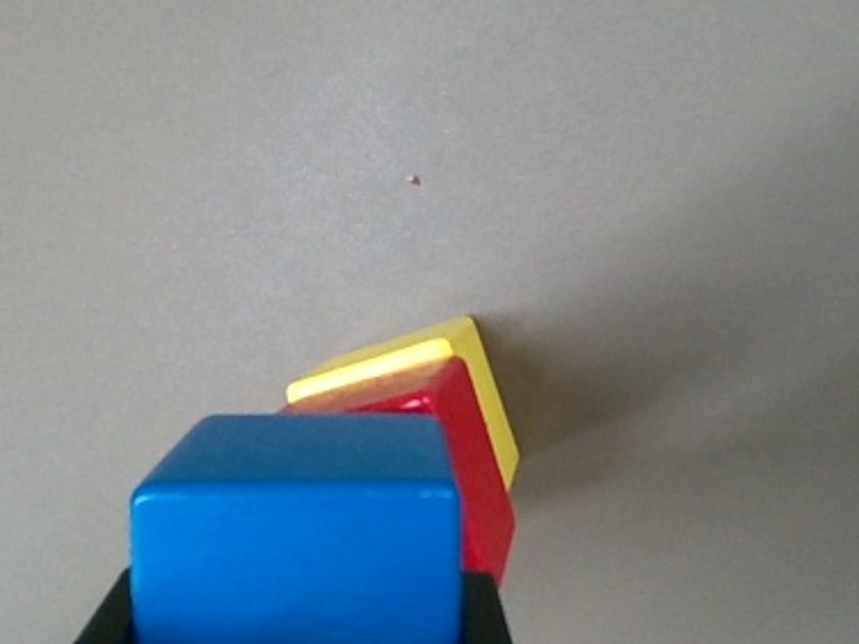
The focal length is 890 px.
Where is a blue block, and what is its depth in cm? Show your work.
Position in the image: (298, 606)
Edge pixels: (133, 606), (462, 606)
Size in the image = 462 - 133 = 329 px
Physical size ≈ 4.8 cm
Depth = focal length * physical size / size in the image = 890 * 4.8 / 329 = 13.0 cm
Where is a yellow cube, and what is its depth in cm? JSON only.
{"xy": [437, 361], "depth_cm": 23.2}
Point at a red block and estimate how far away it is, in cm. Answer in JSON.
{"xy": [485, 480], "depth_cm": 21.3}
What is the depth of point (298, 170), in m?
0.292
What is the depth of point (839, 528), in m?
0.264
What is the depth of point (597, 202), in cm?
27.0
